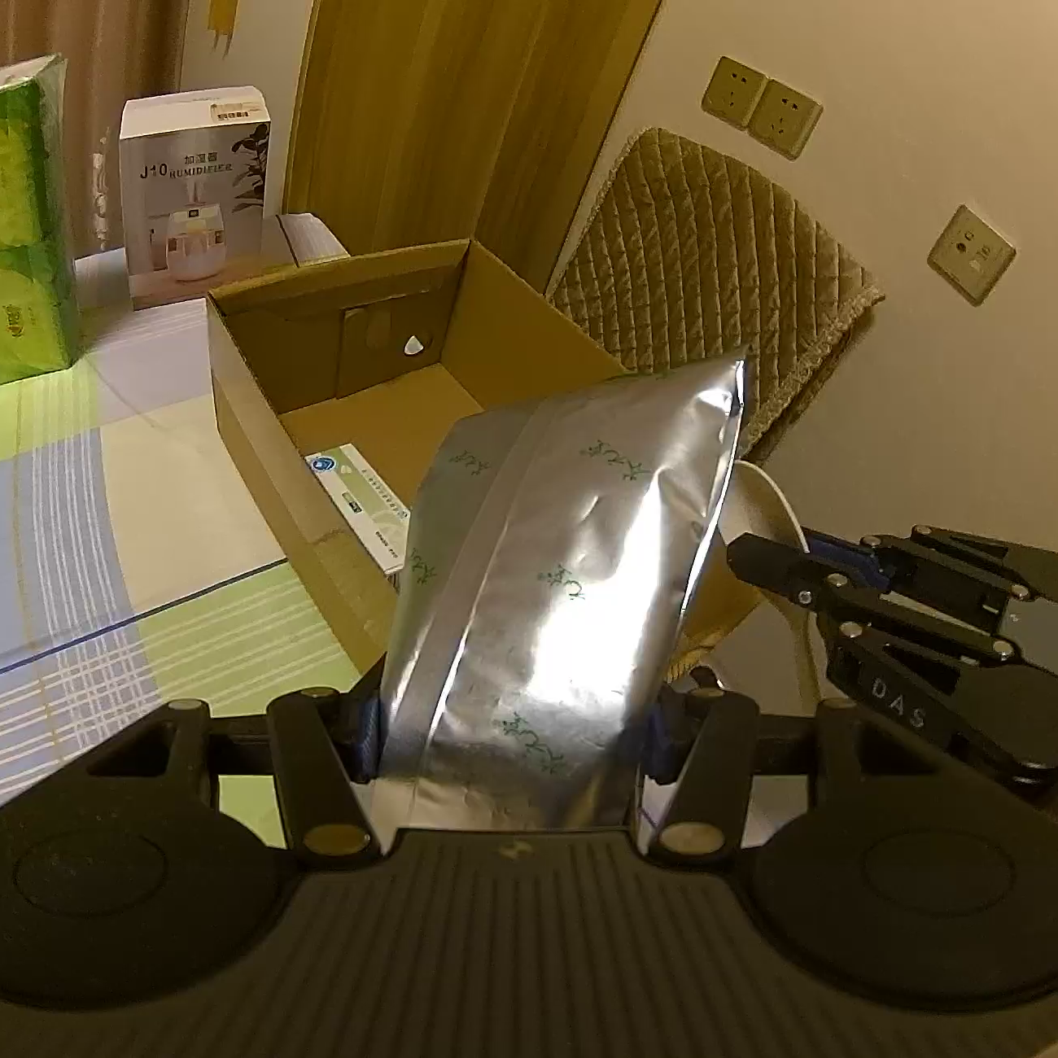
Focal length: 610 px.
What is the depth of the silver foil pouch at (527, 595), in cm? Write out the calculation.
Real size ≈ 6.1 cm
Edges: (401, 574), (679, 622)
Size in pixels = √((679 − 401)² + (622 − 574)²) = 282 px
Distance from the camera = focal length × real size ÷ size in pixels = 610 × 6.1 ÷ 282 = 13.2 cm
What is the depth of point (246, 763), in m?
0.088
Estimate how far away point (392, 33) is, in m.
0.509
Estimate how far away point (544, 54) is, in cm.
64.0
